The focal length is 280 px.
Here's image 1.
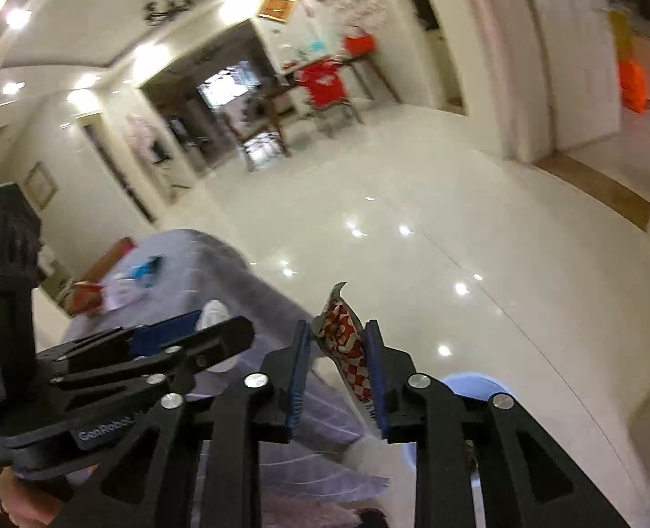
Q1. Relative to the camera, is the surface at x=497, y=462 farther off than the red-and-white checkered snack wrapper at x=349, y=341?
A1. no

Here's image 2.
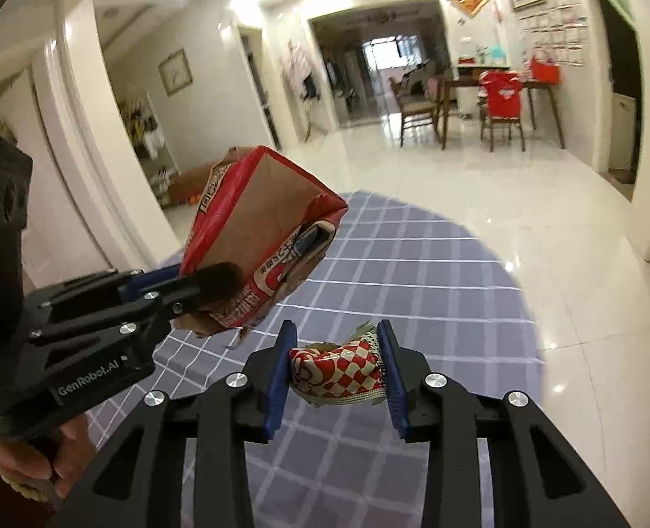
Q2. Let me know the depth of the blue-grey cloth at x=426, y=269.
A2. about 10.6 in

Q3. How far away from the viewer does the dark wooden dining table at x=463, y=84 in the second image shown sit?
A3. about 79.7 in

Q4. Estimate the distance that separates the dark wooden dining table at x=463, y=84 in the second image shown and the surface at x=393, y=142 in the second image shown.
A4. about 43.3 in

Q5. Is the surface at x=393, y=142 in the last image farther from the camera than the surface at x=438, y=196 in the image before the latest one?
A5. yes

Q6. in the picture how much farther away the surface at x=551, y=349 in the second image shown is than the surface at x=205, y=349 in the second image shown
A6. about 18.5 in

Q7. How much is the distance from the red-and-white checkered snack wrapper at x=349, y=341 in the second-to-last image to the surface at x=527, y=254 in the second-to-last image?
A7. about 42.6 in

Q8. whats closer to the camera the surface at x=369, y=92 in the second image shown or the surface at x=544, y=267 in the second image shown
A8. the surface at x=544, y=267 in the second image shown

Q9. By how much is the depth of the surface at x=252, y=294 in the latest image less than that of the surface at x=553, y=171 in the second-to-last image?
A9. 37.6 in

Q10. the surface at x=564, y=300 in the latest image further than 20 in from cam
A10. yes

